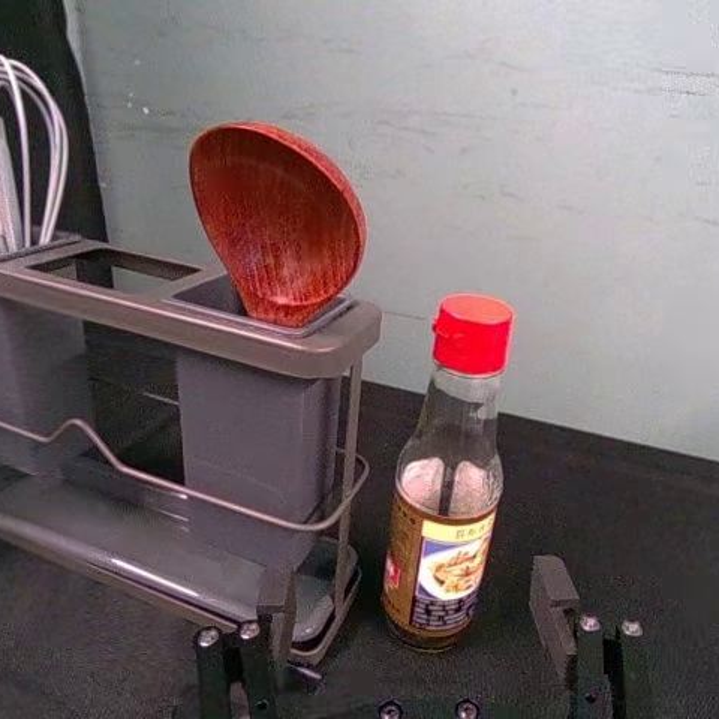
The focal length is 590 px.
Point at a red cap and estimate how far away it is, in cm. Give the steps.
Location: (472, 325)
Endpoints: (433, 328), (508, 339)
Apparent size = sqrt((508 - 433)**2 + (339 - 328)**2) = 76 px
True size ~ 2.8 cm
Depth = focal length * true size / apparent size = 590 * 2.8 / 76 = 21.7 cm
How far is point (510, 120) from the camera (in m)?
0.681
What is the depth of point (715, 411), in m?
0.744
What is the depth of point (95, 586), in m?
0.295
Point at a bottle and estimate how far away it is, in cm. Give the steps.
Location: (450, 480)
Endpoints: (398, 461), (502, 482)
Apparent size = sqrt((502 - 398)**2 + (482 - 461)**2) = 106 px
True size ~ 4.5 cm
Depth = focal length * true size / apparent size = 590 * 4.5 / 106 = 25.0 cm
